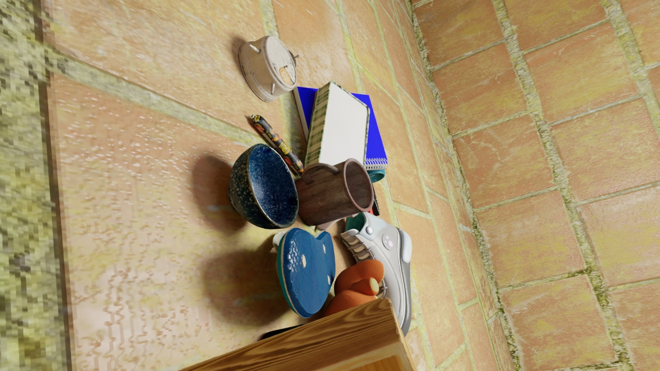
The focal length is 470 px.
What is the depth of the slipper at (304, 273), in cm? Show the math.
Edge pixels: (297, 227), (309, 317)
Real size across the line of sight ~ 13.0 cm
Size in pixels = sqrt((309 - 297)**2 + (317 - 227)**2) = 91 px
Depth = focal length * real size / size in pixels = 470 * 13.0 / 91 = 67.1 cm
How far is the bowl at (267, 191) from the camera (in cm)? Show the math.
Edge pixels: (263, 143), (263, 228)
Real size across the line of sight ~ 11.1 cm
Size in pixels = 228 - 143 = 85 px
Depth = focal length * real size / size in pixels = 470 * 11.1 / 85 = 61.4 cm
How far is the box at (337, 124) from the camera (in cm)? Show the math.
Edge pixels: (332, 81), (332, 165)
Real size across the line of sight ~ 15.9 cm
Size in pixels = 165 - 81 = 84 px
Depth = focal length * real size / size in pixels = 470 * 15.9 / 84 = 89.0 cm
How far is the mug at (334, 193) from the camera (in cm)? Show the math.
Edge pixels: (297, 193), (373, 193)
Real size across the line of sight ~ 12.4 cm
Size in pixels = 373 - 297 = 76 px
Depth = focal length * real size / size in pixels = 470 * 12.4 / 76 = 76.7 cm
